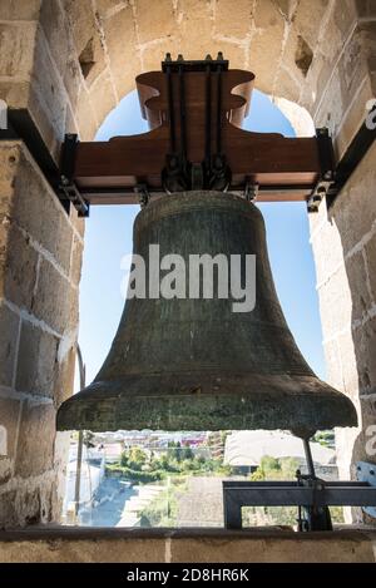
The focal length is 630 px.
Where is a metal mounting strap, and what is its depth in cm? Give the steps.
Position in the image: (69, 176)
Edges: (65, 136), (80, 216)
Size in the image = √((80 − 65)² + (216 − 136)²) = 81 px
True size ≈ 31.9 cm
Depth = focal length × true size / size in the image = 630 × 31.9 / 81 = 248.1 cm
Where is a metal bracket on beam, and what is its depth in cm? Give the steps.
Position in the image: (325, 169)
Edges: (317, 211), (327, 129)
Size in the image = √((327 − 317)² + (211 − 129)²) = 83 px
True size ≈ 32.4 cm
Depth = focal length × true size / size in the image = 630 × 32.4 / 83 = 245.9 cm
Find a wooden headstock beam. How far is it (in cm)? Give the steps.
Position in the image: (197, 142)
Edges: (67, 142), (330, 142)
Size in the image = 330 − 67 = 263 px
True size ≈ 102.8 cm
Depth = focal length × true size / size in the image = 630 × 102.8 / 263 = 246.3 cm
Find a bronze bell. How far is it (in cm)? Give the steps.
Position in the image: (206, 342)
Edges: (183, 194), (218, 428)
Size in the image = √((218 − 183)² + (428 − 194)²) = 237 px
True size ≈ 69.5 cm
Depth = focal length × true size / size in the image = 630 × 69.5 / 237 = 184.7 cm
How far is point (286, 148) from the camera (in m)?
2.466
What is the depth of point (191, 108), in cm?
247.0
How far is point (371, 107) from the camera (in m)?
2.196
